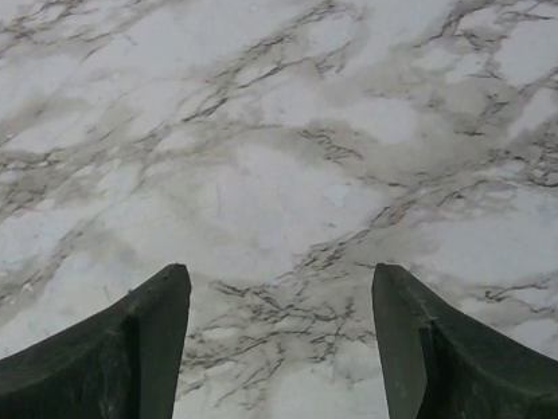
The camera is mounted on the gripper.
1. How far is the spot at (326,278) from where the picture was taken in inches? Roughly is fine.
11 inches
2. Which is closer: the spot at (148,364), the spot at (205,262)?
the spot at (148,364)
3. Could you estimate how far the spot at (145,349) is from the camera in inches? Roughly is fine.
4 inches
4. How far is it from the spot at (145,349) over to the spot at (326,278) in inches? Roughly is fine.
7 inches
